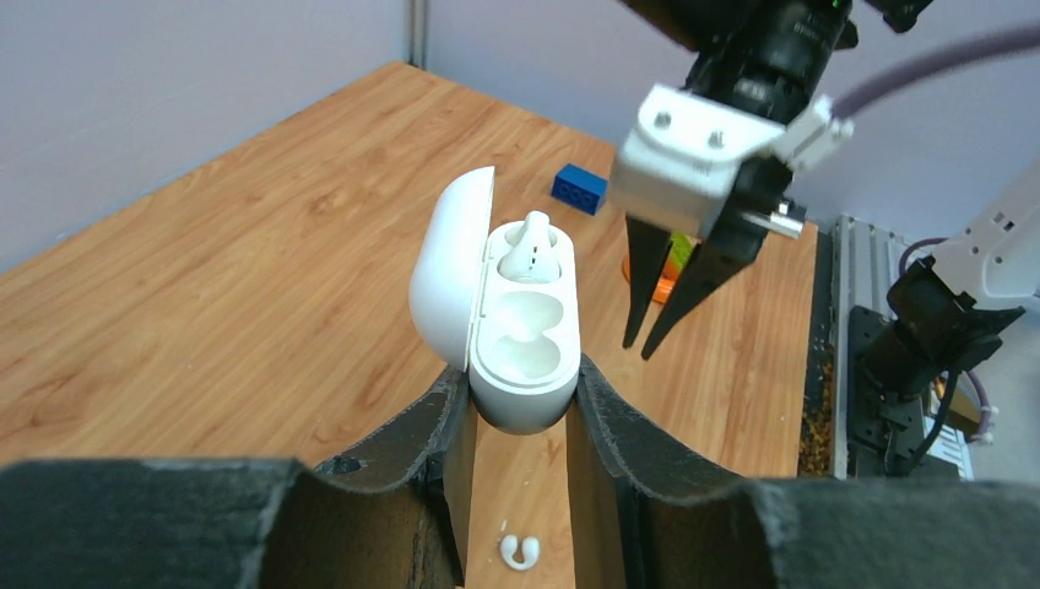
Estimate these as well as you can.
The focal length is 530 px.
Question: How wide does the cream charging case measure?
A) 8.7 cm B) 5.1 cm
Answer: B)

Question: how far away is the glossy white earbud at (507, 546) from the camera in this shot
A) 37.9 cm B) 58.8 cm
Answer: A)

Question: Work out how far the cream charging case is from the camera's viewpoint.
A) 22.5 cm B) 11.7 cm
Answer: B)

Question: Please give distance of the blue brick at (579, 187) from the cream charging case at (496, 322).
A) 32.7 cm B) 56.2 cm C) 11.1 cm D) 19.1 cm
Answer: B)

